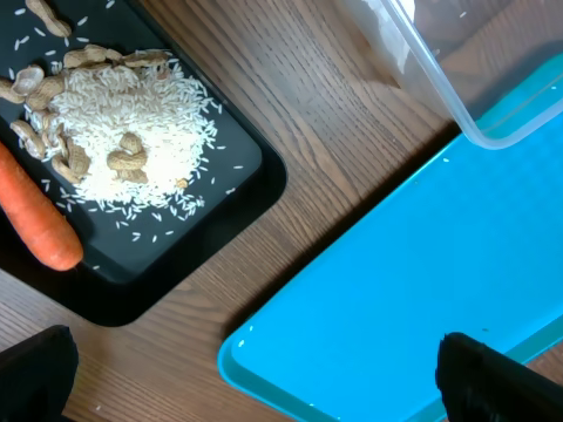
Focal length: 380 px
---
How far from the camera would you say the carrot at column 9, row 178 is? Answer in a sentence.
The camera's distance to the carrot at column 9, row 178 comes out to 24.5 cm.
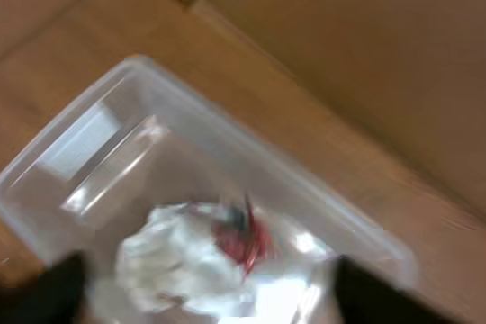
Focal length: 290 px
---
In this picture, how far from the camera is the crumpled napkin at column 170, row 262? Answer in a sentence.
The range from the camera to the crumpled napkin at column 170, row 262 is 30.7 cm.
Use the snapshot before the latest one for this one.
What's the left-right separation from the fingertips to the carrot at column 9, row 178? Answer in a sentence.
The off-center distance of the carrot at column 9, row 178 from the gripper centerline is 16.2 cm left.
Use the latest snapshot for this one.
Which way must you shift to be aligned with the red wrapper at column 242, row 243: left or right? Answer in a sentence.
With the gripper as reference, the red wrapper at column 242, row 243 sits to the right.
